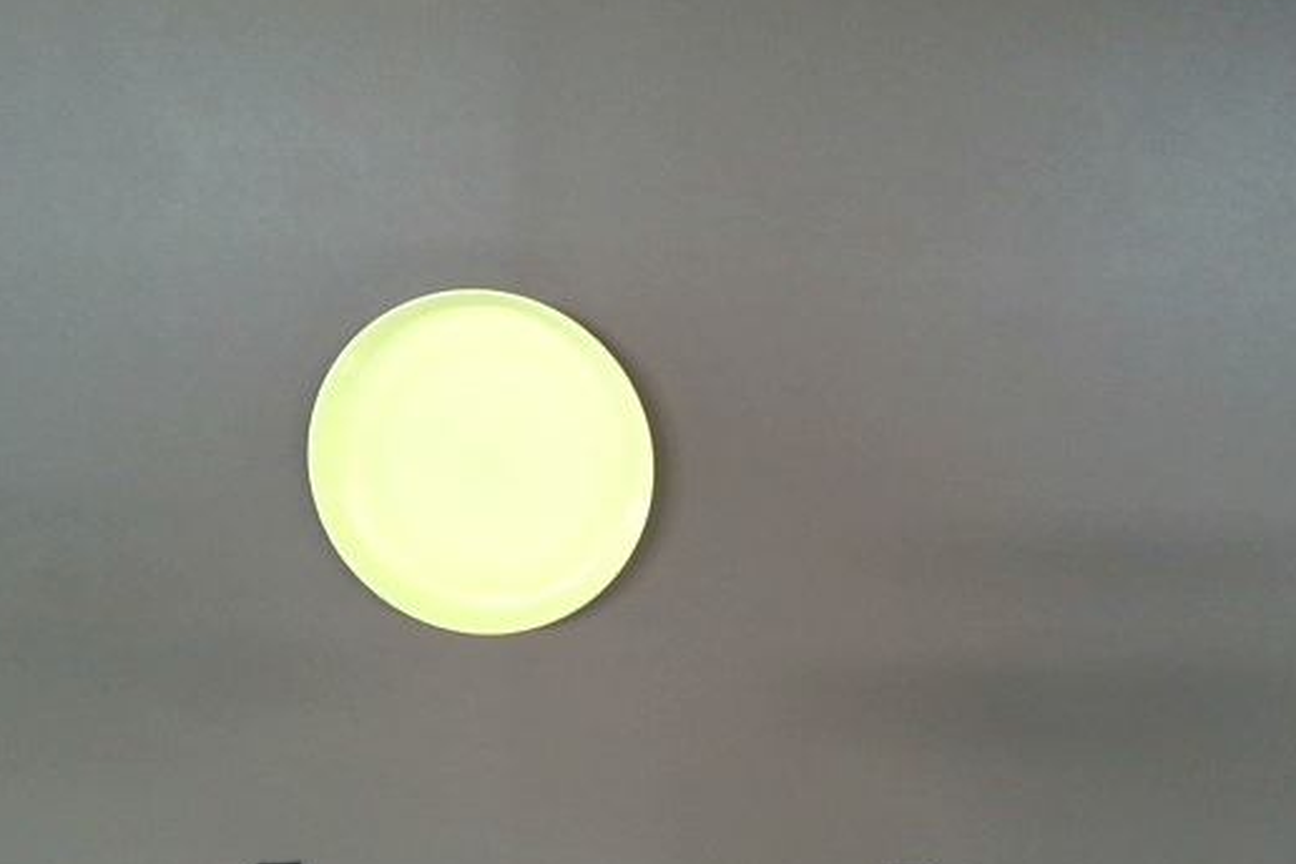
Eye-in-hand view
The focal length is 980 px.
I need the width of the yellow plate located at column 478, row 430. I need it in cm.
Answer:
18.4
How far does the yellow plate located at column 478, row 430 lie from the point of view of this shot, in cm?
Answer:
52.7
